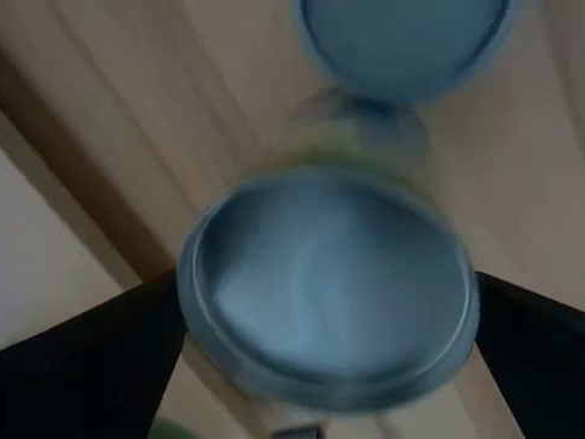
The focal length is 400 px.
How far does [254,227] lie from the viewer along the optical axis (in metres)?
0.091

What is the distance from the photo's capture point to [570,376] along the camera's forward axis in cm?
7.1

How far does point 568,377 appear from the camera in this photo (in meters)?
0.071

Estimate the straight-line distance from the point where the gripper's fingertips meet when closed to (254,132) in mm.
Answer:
95

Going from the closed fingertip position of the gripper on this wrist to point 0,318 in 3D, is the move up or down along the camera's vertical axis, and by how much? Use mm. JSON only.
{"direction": "down", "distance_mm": 30}

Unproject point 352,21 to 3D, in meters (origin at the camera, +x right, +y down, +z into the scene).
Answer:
(0.019, -0.064, 0.127)

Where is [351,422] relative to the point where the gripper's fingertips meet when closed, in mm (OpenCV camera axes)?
(25, 108, 138)

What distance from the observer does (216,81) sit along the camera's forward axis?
6.71 inches

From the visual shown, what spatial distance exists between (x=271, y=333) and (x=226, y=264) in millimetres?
21

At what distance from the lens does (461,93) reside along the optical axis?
0.151 metres

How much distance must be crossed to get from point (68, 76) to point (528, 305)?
0.665ft

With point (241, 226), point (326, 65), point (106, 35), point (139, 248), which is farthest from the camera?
point (139, 248)

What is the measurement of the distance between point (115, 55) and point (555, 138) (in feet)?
0.611

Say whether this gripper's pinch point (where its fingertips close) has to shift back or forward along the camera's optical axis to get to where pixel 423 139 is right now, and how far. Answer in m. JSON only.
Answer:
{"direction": "forward", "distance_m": 0.053}

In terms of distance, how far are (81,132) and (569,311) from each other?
0.683 feet

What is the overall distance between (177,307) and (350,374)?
4.6 cm

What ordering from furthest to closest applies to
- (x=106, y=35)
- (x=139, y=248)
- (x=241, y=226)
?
(x=139, y=248) > (x=106, y=35) > (x=241, y=226)

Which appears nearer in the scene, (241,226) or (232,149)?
(241,226)

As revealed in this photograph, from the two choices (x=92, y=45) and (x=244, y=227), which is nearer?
(x=244, y=227)

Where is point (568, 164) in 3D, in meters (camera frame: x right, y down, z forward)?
(0.110, -0.022, 0.154)

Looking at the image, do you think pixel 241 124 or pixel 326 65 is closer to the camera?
pixel 326 65

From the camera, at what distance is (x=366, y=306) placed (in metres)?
0.096

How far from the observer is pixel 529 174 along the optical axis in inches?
6.26

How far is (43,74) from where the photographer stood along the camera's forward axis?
0.611ft

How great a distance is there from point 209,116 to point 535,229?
0.152m

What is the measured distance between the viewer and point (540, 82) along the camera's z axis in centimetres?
14.4

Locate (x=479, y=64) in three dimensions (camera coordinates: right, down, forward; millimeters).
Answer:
(59, -49, 123)
